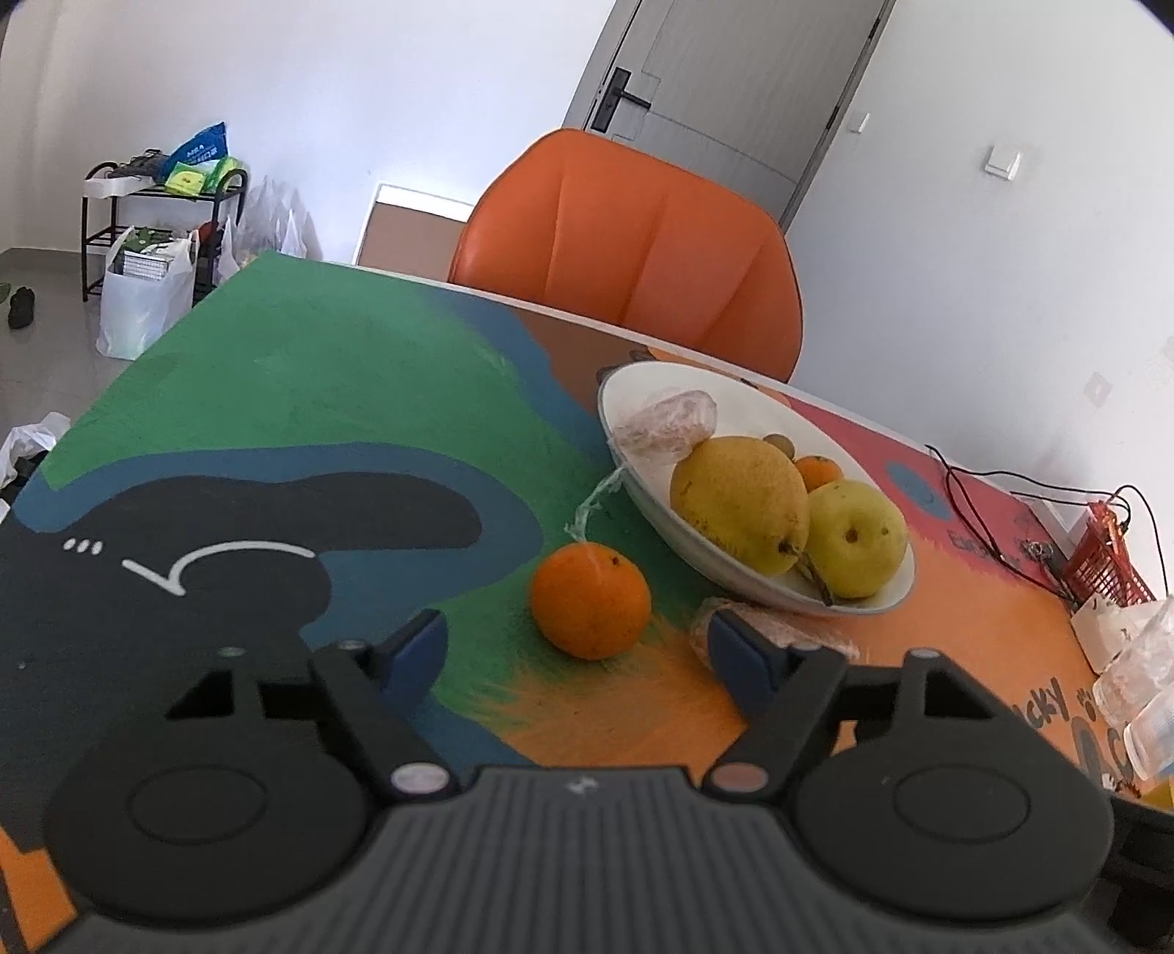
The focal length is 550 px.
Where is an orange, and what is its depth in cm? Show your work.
Pixel: (591, 600)
Endpoints: (536, 570), (643, 632)
Size in the image = sqrt((643 - 536)^2 + (632 - 570)^2) = 124 px
Actual size ≈ 4.3 cm
Depth = focal length * actual size / size in the image = 550 * 4.3 / 124 = 19.1 cm
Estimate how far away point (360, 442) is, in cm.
23.9
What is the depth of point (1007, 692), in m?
0.27
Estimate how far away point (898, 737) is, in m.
0.06
